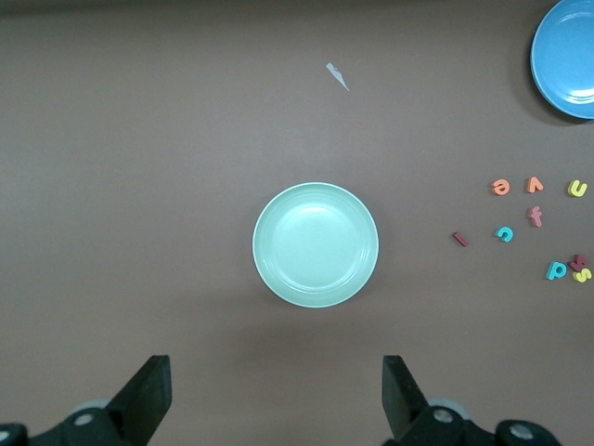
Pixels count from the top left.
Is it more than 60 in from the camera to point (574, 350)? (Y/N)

N

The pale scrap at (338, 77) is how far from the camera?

22.6 in

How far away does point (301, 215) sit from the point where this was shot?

22.9 in

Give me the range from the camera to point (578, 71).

22.5 in

